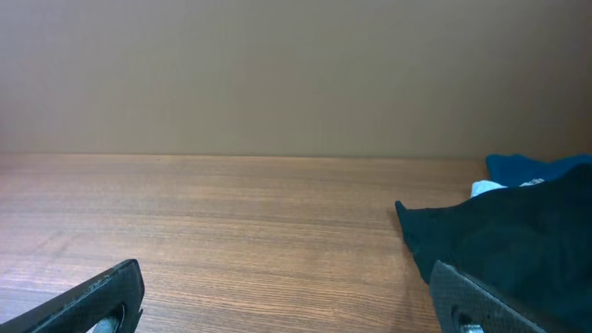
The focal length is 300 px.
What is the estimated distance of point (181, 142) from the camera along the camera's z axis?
2.175ft

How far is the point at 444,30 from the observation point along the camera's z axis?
0.49m

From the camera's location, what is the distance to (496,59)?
1.650ft

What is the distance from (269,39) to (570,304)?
1.735 ft

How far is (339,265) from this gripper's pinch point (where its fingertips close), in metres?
0.28

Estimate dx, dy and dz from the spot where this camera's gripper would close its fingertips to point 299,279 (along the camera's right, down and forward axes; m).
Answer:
(0.007, 0.093, 0.242)

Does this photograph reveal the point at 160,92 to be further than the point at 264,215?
Yes

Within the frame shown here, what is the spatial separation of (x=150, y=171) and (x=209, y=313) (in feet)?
1.29

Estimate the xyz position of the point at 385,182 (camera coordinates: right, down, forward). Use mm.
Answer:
(162, 30, 527)

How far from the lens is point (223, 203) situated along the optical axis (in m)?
0.49

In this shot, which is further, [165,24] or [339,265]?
[165,24]

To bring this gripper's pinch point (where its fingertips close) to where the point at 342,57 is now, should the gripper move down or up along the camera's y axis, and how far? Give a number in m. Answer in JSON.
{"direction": "up", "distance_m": 0.227}

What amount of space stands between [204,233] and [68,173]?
15.90 inches

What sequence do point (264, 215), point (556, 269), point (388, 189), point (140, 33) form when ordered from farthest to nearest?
point (140, 33) → point (388, 189) → point (264, 215) → point (556, 269)

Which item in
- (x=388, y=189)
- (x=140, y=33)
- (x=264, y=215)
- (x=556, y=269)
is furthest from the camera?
(x=140, y=33)

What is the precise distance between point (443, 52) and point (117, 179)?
64.1cm

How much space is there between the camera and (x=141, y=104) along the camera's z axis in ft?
2.07

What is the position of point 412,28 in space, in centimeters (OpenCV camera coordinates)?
(19.8, -22.9, 49.8)

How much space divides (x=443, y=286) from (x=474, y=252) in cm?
31.1

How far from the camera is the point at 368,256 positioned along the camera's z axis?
364 millimetres

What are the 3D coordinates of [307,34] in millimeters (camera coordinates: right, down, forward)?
(25, -229, 524)

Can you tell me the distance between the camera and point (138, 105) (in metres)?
0.64

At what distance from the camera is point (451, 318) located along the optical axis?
8.4 cm

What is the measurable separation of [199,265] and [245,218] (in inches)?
4.08

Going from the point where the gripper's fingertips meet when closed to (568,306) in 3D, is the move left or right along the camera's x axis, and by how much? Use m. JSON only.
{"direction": "right", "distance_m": 0.243}

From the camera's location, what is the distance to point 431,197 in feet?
1.57
